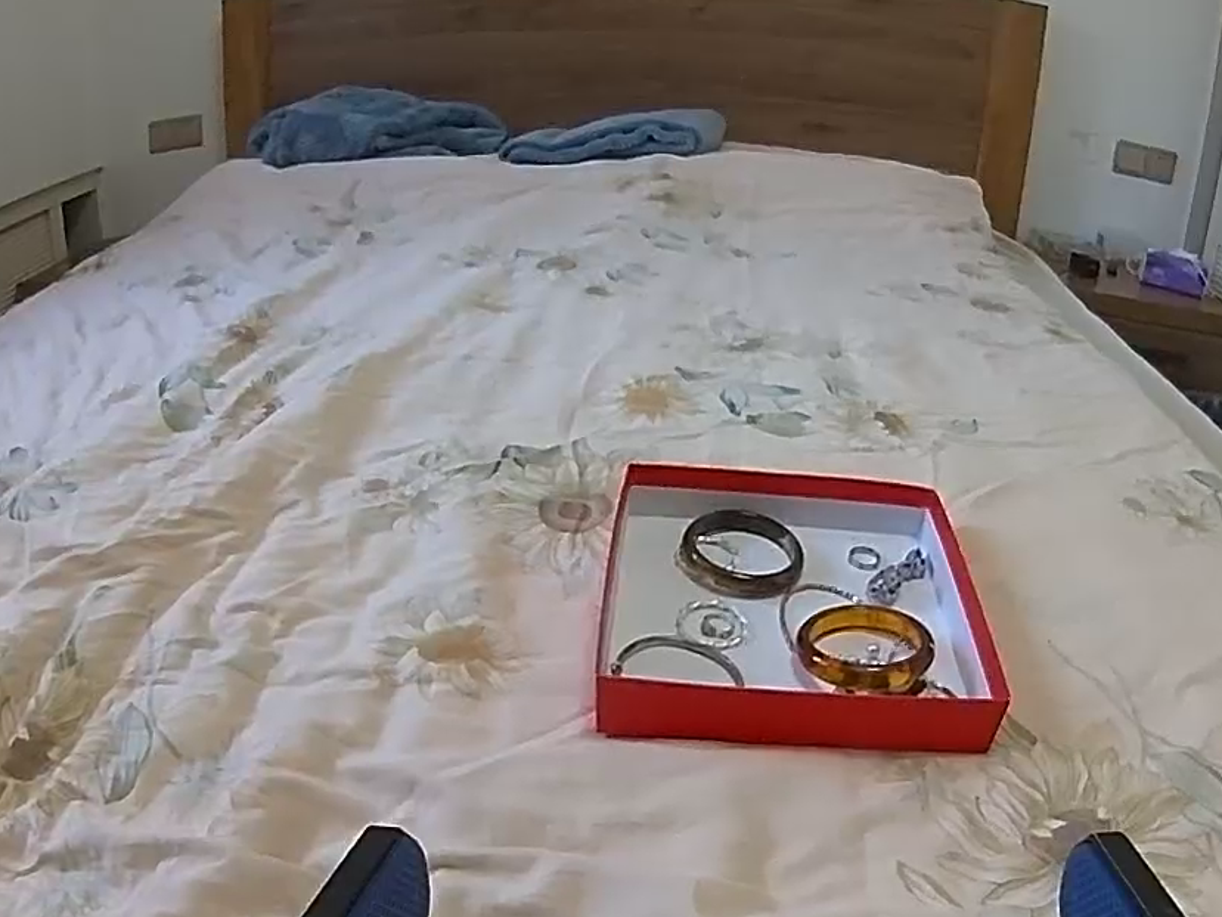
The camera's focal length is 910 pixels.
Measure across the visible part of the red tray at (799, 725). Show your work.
Real size ≈ 22.3 cm
Edge pixels: (601, 598), (987, 620)
Size in pixels = √((987 - 601)² + (620 - 598)²) = 387 px
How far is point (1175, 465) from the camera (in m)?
0.742
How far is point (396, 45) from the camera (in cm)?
165.1
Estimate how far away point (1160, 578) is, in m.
0.573
